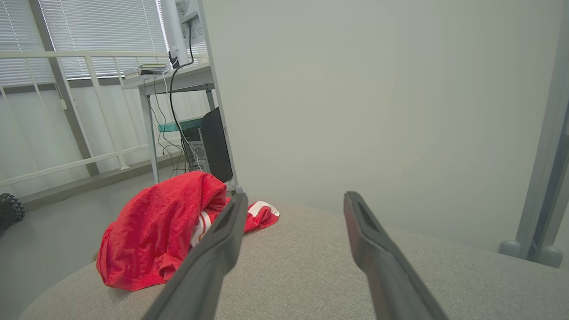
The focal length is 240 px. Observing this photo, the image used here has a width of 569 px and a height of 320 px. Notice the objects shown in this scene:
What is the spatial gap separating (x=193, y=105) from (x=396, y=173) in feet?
8.418

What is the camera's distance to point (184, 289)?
0.059 m

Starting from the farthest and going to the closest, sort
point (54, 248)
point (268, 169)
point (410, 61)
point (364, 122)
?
point (54, 248) → point (268, 169) → point (364, 122) → point (410, 61)

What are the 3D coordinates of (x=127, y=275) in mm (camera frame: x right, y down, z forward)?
(-219, 160, 323)

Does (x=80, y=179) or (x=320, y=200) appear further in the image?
(x=80, y=179)

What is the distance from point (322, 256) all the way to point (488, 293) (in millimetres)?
200

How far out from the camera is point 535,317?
8.10 inches

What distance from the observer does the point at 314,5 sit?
0.654 meters

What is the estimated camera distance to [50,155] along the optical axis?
1.960 metres

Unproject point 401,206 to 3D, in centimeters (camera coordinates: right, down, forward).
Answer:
(32.4, 12.9, 64.0)

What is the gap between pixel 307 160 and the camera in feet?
2.639

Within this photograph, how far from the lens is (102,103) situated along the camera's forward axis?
7.012 feet

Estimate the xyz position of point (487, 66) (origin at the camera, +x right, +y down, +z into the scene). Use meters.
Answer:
(0.405, -0.188, 0.465)

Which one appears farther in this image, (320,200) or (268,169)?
(268,169)

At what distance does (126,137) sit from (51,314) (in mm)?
2446

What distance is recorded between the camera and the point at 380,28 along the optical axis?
1.880ft

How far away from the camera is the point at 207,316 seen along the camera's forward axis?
6.1cm

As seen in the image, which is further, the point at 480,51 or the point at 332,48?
the point at 332,48

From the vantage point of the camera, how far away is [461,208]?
0.551 meters

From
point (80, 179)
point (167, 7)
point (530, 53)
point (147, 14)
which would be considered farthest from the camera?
point (147, 14)

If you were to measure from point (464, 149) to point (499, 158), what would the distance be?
68 millimetres

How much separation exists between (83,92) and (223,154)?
138.9cm

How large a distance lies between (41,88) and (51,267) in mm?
1475
